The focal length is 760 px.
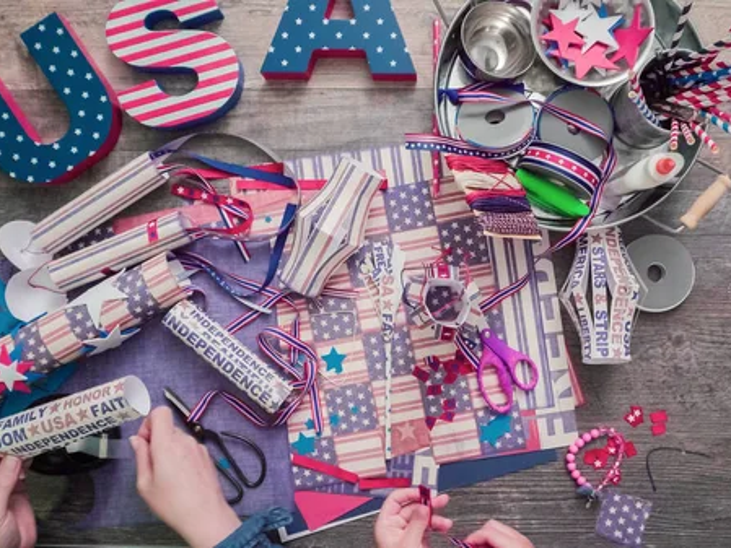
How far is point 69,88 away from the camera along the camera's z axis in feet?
3.82

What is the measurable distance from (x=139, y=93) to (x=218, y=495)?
600mm

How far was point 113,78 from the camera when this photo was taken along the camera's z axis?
120cm

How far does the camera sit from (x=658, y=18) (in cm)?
106

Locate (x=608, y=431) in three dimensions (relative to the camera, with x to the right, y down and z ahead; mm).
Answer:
(361, 235, 1107)

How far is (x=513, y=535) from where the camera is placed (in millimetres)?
1013

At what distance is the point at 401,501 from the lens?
3.23 feet

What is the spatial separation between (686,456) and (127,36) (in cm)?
105

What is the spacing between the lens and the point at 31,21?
1.20 metres

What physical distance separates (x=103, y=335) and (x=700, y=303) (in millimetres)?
880

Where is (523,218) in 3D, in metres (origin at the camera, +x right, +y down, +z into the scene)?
(0.22, -0.08, 1.03)

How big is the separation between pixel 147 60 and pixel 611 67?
0.68 meters

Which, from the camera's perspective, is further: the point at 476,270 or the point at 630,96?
the point at 476,270

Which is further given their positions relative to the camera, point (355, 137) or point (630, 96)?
point (355, 137)

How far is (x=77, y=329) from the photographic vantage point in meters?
1.09

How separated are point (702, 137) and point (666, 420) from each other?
427mm

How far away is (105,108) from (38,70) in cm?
15

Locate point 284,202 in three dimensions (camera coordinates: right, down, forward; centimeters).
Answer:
(-12, -11, 116)

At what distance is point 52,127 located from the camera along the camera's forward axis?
1206mm

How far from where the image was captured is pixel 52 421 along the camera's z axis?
3.25ft
